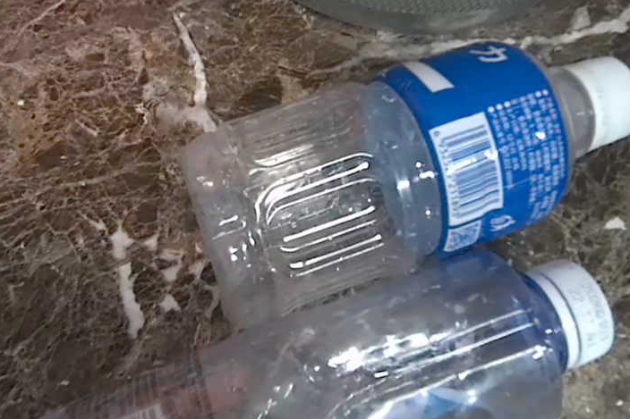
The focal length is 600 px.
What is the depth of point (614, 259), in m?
0.24
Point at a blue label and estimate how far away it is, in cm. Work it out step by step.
Position in the image: (484, 104)
Edges: (458, 50), (514, 231)
Size in pixels = sqrt((514 - 458)^2 + (231 - 50)^2) = 189 px
Actual size ≈ 5.9 cm
Depth = focal length * actual size / size in pixels = 600 * 5.9 / 189 = 18.7 cm
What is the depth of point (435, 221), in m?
0.19
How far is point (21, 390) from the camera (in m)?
0.21
